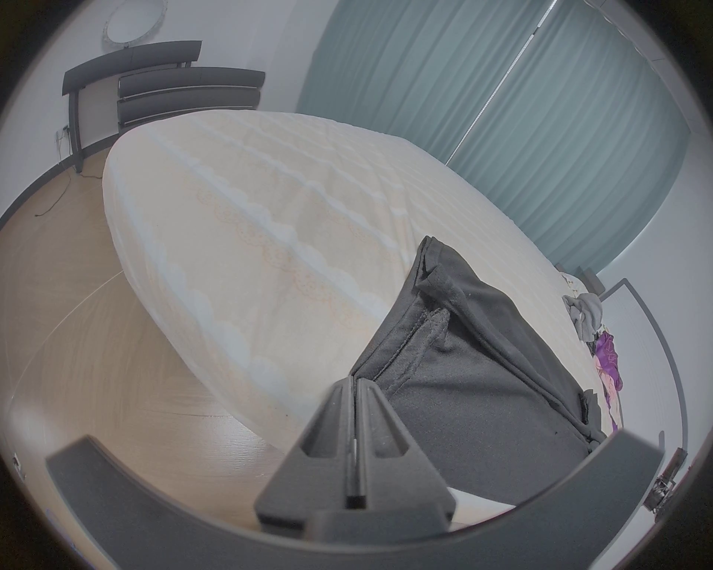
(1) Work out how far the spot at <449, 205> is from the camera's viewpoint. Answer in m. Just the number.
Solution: 0.385
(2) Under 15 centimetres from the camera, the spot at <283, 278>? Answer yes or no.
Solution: Yes.
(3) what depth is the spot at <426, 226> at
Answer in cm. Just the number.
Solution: 25.6
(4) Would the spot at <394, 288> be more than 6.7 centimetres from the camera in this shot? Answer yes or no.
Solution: Yes.
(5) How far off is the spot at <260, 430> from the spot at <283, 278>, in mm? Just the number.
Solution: 87
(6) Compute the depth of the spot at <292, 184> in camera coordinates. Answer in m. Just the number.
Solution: 0.178
